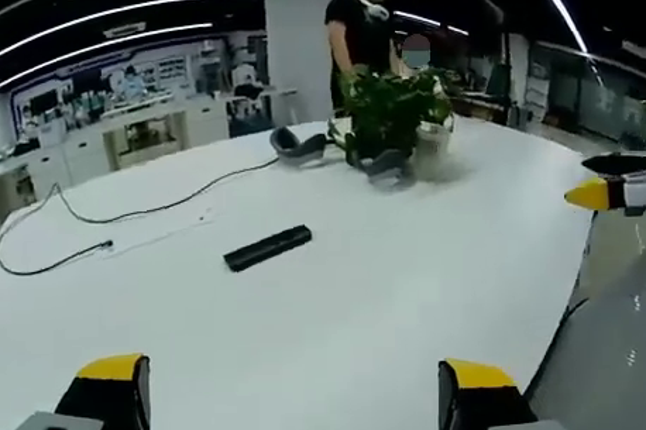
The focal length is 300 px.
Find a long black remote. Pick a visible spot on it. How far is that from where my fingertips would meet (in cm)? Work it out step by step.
Where the fingertips would meet: pixel (290, 326), depth ≈ 12.4 cm
Long black remote: pixel (284, 241), depth ≈ 48.3 cm
Forward = object depth − fingertip depth = 48.3 − 12.4 = 35.9 cm
Right of the fingertips ≈ -1.8 cm
Down from the fingertips ≈ -0.2 cm
Straight-line distance = √(forward² + right² + down²) = √(35.9² + (-1.8)² + (-0.2)²) = 35.9 cm
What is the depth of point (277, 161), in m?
0.851
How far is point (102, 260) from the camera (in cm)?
47.0
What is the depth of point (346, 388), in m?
0.258
